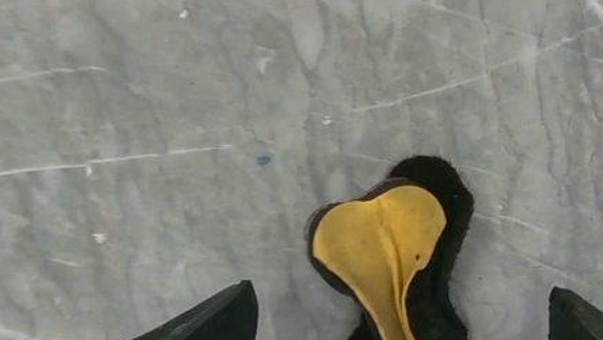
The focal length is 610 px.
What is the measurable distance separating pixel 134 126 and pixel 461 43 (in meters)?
0.085

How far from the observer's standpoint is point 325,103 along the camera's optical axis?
15.8 centimetres

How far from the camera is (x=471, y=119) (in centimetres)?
15.4

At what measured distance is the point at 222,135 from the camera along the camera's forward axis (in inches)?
6.41

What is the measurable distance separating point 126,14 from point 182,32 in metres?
0.013

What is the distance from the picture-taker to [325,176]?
16.2 cm

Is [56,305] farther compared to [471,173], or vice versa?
[56,305]

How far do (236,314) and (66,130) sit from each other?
2.66 inches

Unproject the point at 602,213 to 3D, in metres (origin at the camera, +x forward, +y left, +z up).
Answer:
(0.155, -0.082, -0.011)

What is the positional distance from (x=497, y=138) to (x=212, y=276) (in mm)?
85

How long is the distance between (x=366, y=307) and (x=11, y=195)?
3.85 inches

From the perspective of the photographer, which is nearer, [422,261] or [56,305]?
[422,261]

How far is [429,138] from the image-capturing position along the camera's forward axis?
0.156 m

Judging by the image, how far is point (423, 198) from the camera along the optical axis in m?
0.138

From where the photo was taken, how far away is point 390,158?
0.159 meters

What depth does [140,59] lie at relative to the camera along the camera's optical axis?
161 mm

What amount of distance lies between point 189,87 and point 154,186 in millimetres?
28

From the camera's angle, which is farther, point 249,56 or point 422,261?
point 249,56

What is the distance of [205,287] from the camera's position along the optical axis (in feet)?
0.563

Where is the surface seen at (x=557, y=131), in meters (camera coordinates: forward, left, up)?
(0.152, -0.067, 0.011)

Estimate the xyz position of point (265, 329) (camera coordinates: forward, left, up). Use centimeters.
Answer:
(17.2, 1.0, -4.5)
